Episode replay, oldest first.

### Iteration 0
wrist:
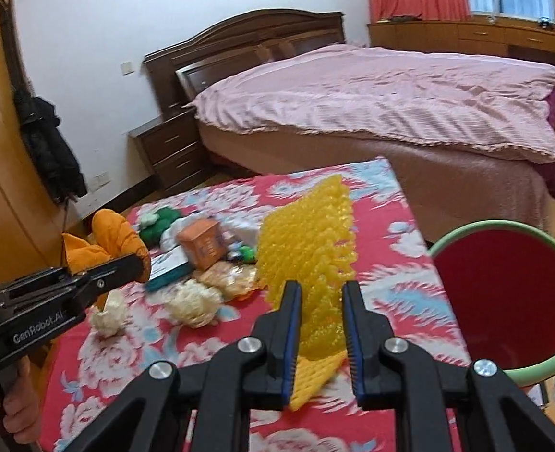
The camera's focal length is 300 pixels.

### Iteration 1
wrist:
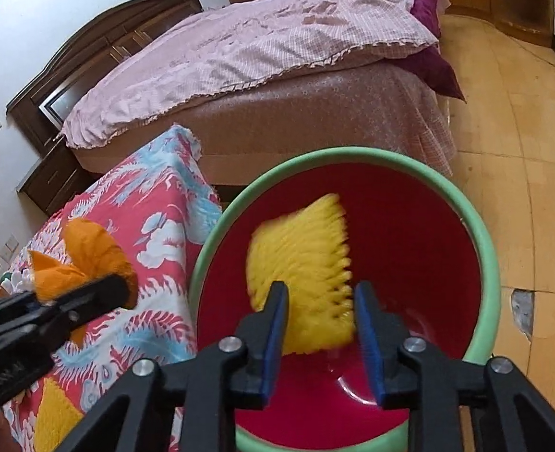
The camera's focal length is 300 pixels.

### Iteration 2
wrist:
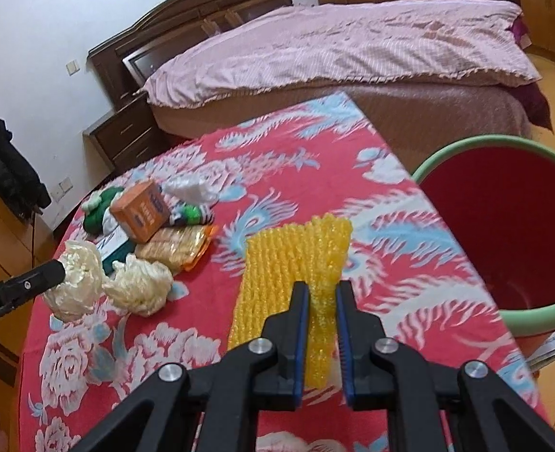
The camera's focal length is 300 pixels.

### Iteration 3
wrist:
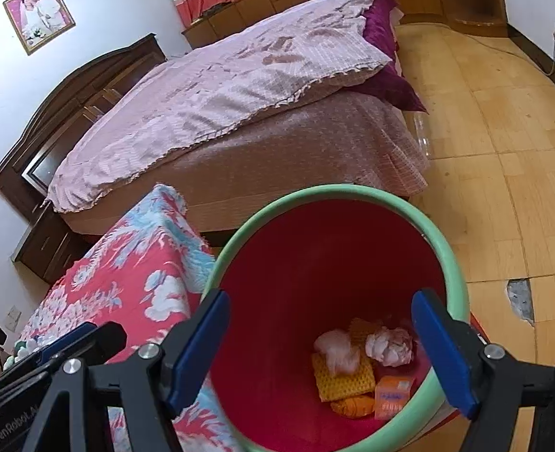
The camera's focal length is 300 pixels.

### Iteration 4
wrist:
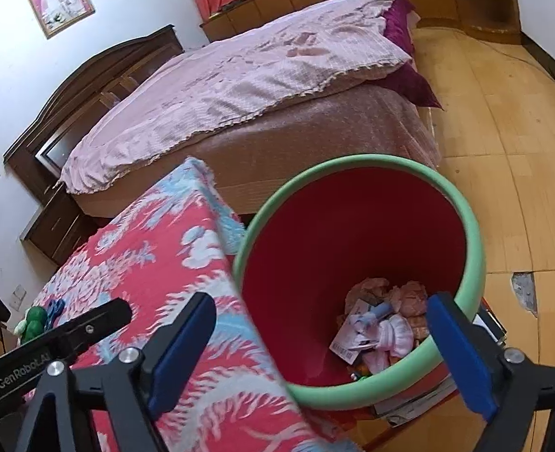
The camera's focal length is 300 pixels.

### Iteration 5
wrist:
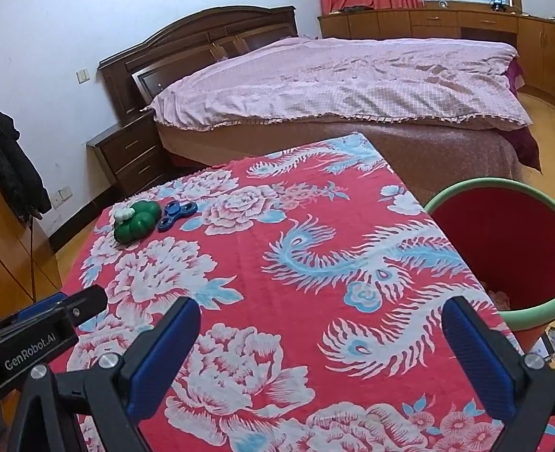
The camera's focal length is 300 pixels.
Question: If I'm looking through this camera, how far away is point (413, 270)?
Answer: 0.26 meters.

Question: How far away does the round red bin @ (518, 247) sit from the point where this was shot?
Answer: 0.35 meters.

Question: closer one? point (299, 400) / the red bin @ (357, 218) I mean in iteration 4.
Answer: Point (299, 400).

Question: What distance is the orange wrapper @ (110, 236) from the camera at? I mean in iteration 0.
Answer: 0.18 meters.

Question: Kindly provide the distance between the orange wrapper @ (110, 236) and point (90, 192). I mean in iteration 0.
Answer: 2.12 meters.

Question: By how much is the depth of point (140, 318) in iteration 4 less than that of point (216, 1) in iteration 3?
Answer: 2.22 meters.

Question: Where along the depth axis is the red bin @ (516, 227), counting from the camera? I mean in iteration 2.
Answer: 0.31 meters.

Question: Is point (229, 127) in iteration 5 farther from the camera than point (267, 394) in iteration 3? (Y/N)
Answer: Y.

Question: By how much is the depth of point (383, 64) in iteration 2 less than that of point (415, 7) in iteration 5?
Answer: 1.59 meters.

